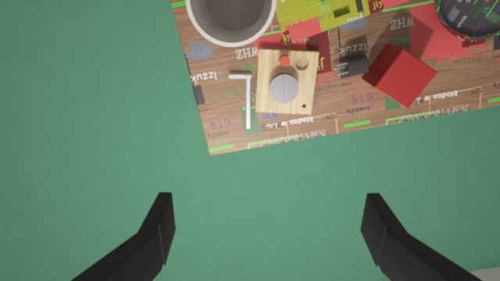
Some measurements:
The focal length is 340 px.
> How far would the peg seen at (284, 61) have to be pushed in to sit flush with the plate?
About 16 mm
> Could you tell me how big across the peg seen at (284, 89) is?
About 41 mm
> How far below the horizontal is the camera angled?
About 67°
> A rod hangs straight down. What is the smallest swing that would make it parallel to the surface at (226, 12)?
About 90°
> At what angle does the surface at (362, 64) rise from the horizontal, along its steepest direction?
About 2°
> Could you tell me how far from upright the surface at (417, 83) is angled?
About 90°
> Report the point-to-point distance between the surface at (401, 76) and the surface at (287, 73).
About 146 mm
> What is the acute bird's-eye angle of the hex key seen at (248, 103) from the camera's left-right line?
About 90°
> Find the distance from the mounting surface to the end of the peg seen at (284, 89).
About 15 mm
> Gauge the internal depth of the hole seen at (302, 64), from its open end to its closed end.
About 6 mm
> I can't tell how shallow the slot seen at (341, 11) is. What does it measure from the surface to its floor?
About 9 mm
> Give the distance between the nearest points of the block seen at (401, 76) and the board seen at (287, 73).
About 68 mm
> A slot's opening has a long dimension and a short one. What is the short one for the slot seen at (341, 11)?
About 10 mm
